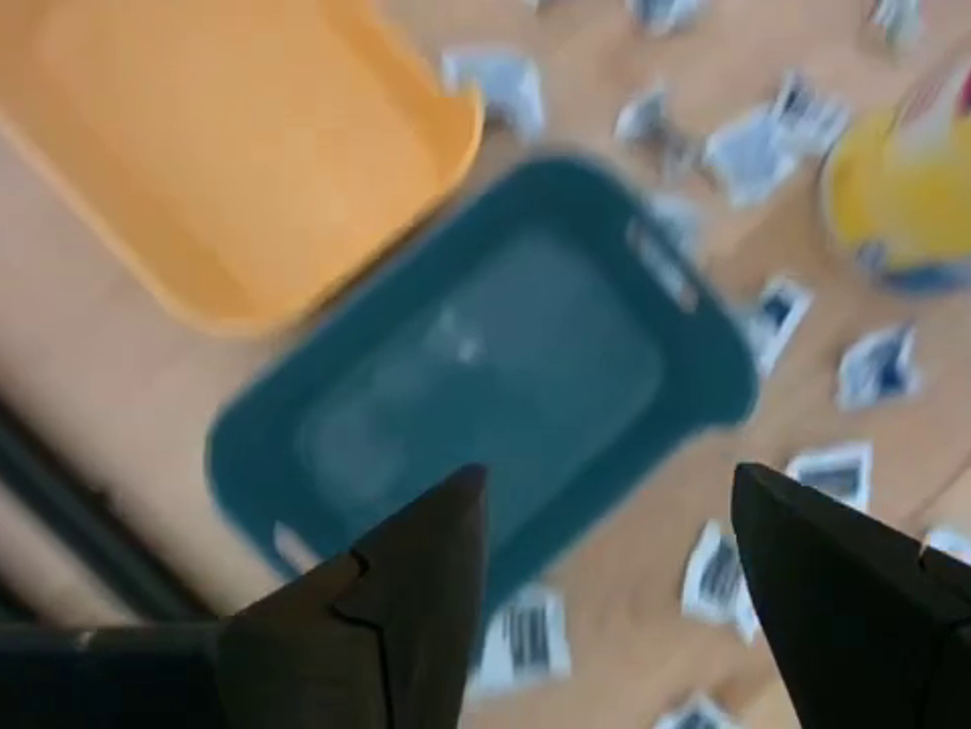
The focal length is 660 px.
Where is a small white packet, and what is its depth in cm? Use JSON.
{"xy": [490, 67], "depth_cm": 33.1}
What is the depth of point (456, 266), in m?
0.31
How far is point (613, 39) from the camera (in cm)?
34.3
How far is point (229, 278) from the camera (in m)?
0.30
